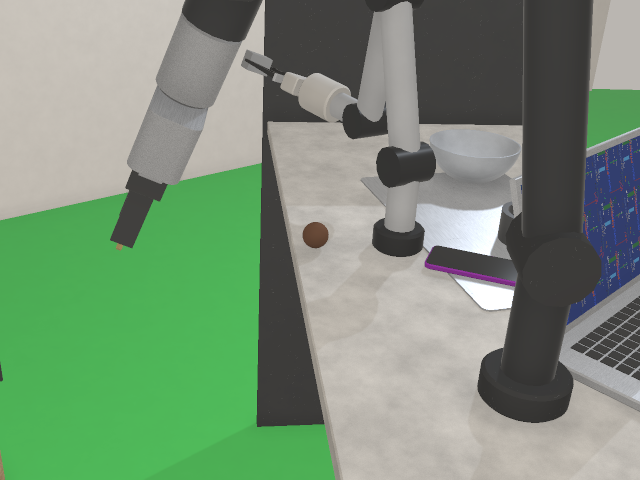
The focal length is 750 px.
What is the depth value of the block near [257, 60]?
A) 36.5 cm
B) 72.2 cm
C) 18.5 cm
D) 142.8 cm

D

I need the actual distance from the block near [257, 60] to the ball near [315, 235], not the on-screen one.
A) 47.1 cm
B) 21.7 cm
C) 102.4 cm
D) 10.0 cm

A

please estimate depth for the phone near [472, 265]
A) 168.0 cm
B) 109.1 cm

B

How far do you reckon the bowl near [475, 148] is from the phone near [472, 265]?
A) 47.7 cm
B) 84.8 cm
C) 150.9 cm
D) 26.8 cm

A

